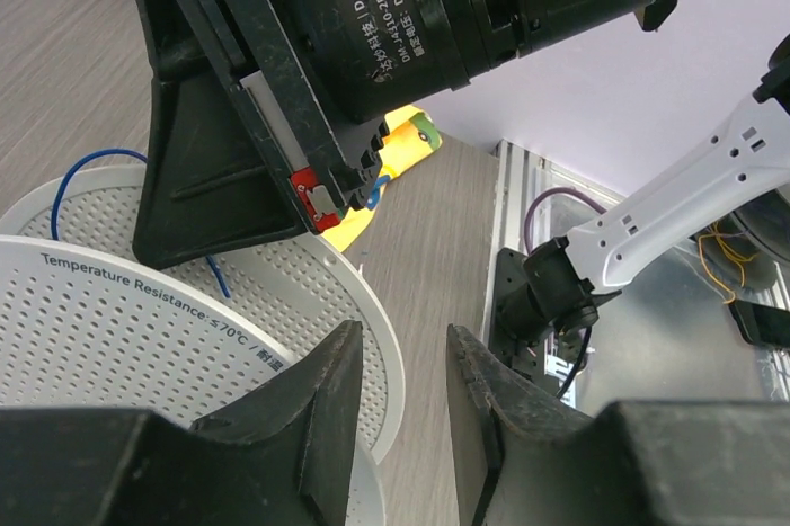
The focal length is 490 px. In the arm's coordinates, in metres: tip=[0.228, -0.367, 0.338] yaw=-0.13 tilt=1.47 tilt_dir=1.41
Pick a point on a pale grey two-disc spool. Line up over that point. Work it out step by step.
Pale grey two-disc spool: at (299, 287)
Going straight down, the gripper lands at: (268, 498)
Error right in the image ≈ -0.028 m (measured in the arm's xy plane; from this camera angle, the point appears right of the landing spot)
Error up in the image ≈ 0.034 m
Image right, in the arm's axes = (cos(yaw), sin(yaw)) = (cos(-0.13), sin(-0.13)) = (0.992, -0.130)
Image up, in the arm's axes = (-sin(yaw), cos(yaw)) = (0.130, 0.992)
Move = error right · image right + error up · image up = -0.028 · (0.992, -0.130) + 0.034 · (0.130, 0.992) = (-0.023, 0.037) m
Target = tip + move = (0.228, -0.367) + (-0.023, 0.037) = (0.205, -0.330) m
Distance to move = √((-0.023)² + 0.037²) = 0.044 m
Lined up before moving (within 0.02 m)? 0.044 ≥ 0.02, so no
